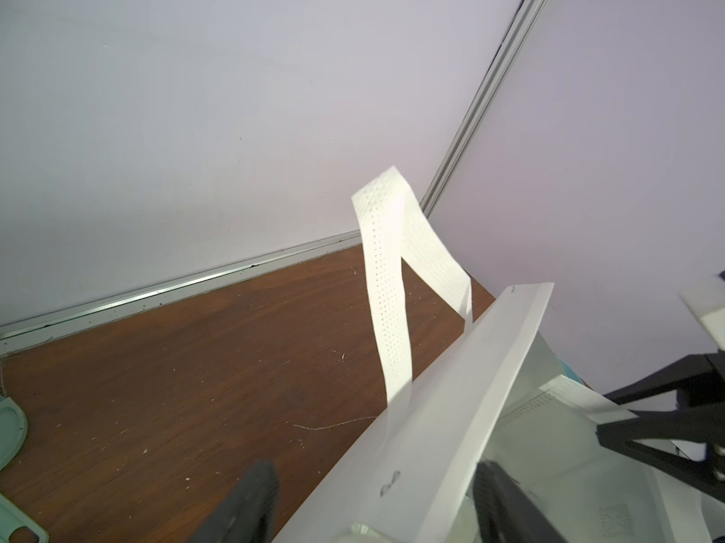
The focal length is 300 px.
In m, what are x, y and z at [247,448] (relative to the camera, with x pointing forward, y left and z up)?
(0.349, 0.134, -0.194)

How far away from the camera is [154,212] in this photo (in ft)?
1.315

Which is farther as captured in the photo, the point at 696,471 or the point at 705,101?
the point at 705,101

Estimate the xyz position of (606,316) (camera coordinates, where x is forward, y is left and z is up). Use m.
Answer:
(0.596, -0.502, -0.088)

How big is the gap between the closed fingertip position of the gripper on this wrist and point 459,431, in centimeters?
4.8

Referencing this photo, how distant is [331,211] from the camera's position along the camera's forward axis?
624mm

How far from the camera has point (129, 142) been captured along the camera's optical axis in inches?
13.12

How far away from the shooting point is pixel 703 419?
174 mm

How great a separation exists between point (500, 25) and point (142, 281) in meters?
0.722

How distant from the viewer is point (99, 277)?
1.339 ft

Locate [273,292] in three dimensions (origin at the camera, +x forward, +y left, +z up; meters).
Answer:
(0.520, 0.147, -0.036)

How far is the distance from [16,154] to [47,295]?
171mm

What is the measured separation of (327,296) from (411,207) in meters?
0.410

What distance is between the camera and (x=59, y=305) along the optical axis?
394 millimetres

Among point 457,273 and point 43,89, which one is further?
point 43,89

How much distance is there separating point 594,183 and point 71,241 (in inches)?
31.55

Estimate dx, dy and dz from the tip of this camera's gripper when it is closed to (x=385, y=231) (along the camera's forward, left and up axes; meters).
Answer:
(0.048, -0.006, 0.073)

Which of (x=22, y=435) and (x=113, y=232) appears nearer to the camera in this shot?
(x=22, y=435)

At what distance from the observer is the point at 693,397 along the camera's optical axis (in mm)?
203

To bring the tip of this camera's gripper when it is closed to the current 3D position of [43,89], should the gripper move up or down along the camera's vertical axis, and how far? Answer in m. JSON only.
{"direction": "up", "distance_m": 0.195}

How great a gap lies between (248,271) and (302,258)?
4.17 inches

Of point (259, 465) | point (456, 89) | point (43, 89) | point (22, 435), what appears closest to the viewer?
point (259, 465)

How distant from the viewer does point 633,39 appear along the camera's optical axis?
49.5 centimetres

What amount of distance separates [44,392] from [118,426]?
8.2 centimetres

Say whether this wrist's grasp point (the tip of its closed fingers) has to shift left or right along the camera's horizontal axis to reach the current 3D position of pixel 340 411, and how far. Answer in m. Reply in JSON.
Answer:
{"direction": "left", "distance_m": 0.033}

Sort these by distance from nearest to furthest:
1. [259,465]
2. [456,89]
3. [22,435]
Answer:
[259,465], [22,435], [456,89]

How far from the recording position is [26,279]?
35.4cm
